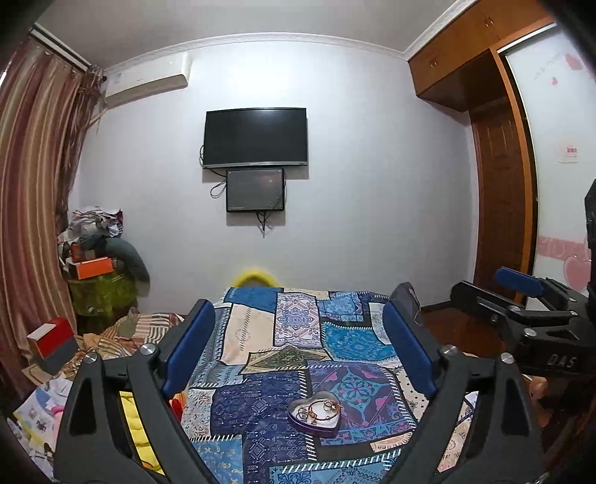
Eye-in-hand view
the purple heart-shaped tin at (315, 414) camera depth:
12.9 in
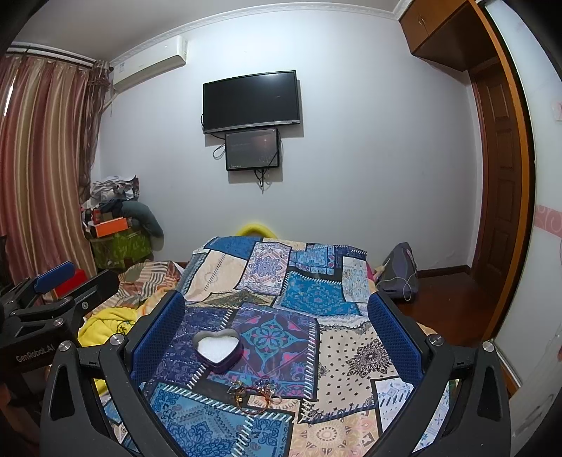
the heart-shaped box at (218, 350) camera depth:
14.6 in
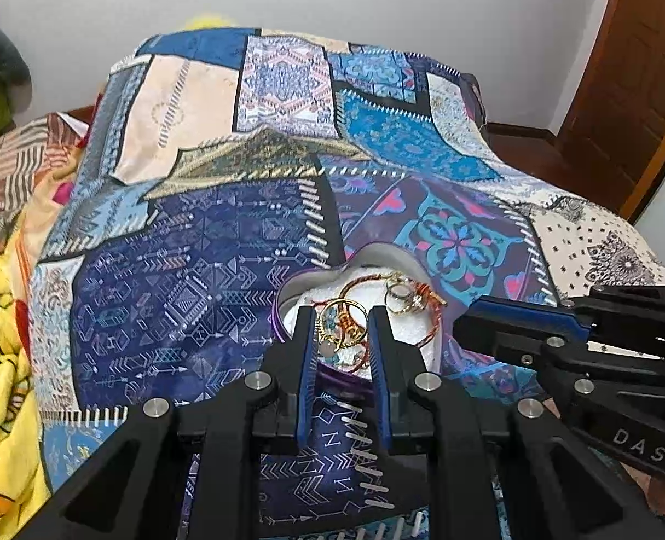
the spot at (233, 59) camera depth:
20.4 in
